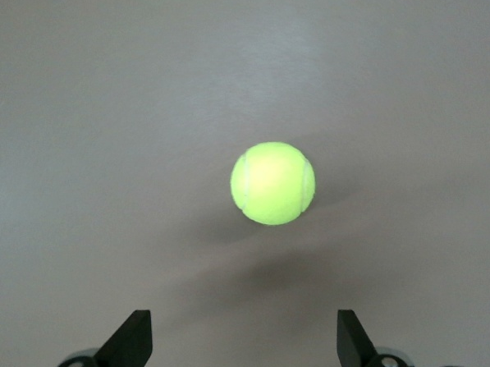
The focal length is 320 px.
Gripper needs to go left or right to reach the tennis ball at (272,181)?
right
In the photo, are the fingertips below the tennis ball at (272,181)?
yes
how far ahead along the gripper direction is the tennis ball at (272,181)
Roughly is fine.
roughly 4 cm
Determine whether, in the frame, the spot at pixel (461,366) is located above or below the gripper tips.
below
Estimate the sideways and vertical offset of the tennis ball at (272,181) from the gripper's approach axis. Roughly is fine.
1 cm to the right; 7 cm up
